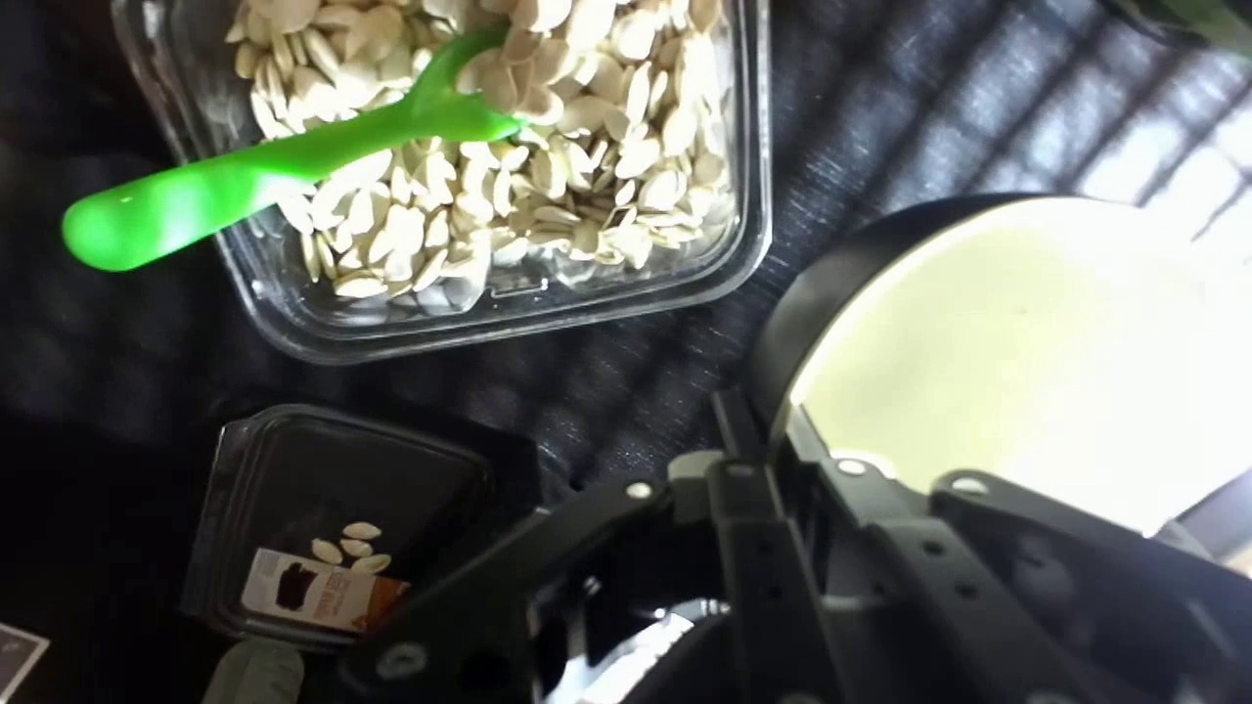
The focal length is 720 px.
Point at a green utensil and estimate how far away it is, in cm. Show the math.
Pixel: (215, 196)
Endpoints: (62, 234), (462, 94)
Span in pixels = sqrt((462 - 62)^2 + (234 - 94)^2) = 424 px
Real span: about 11.9 cm
Depth = focal length * real span / span in pixels = 720 * 11.9 / 424 = 20.2 cm
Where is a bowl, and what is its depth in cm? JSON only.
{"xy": [998, 331], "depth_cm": 17.9}
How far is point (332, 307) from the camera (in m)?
0.258
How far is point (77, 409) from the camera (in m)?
0.332
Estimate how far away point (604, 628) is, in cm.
11.9
